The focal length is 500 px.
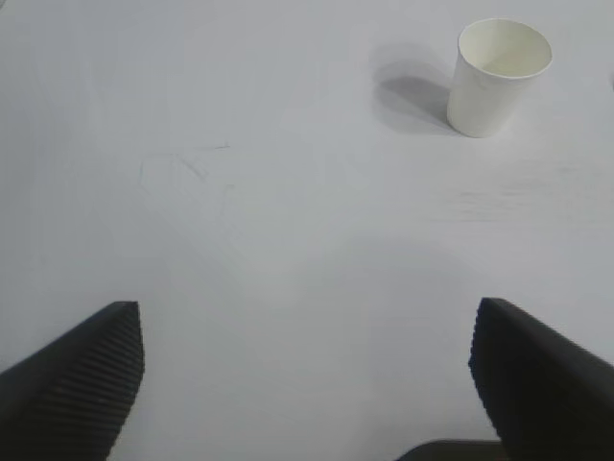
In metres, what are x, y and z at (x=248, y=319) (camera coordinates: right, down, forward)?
(-0.046, 0.072, 0.352)

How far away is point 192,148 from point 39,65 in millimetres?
190

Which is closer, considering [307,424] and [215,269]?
[307,424]

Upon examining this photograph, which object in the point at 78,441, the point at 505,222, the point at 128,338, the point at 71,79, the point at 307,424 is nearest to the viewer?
the point at 78,441

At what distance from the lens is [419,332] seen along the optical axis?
34.9cm

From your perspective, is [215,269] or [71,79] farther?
[71,79]

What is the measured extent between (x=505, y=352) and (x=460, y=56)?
332 mm

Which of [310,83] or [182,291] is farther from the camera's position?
[310,83]

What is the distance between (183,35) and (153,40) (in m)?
0.030

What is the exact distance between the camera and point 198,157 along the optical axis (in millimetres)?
430

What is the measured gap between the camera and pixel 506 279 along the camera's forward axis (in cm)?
37.3

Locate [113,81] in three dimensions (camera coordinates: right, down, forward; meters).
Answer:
(-0.192, -0.131, 0.478)

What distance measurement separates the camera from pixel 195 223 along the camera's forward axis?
39.5 centimetres

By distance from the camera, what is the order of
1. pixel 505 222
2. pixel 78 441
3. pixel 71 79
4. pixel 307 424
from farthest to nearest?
pixel 71 79 > pixel 505 222 > pixel 307 424 > pixel 78 441

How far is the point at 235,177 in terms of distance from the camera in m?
0.419

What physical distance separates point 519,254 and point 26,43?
507mm

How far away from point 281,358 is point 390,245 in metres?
0.121

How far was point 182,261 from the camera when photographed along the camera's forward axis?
37.6 centimetres

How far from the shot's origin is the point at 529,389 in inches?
3.89

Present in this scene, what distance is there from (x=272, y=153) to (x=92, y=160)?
0.155 metres

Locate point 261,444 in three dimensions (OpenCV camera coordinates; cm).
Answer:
(-3.2, 14.1, 31.0)

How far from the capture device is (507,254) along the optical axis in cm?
38.4

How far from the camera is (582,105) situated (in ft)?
1.554
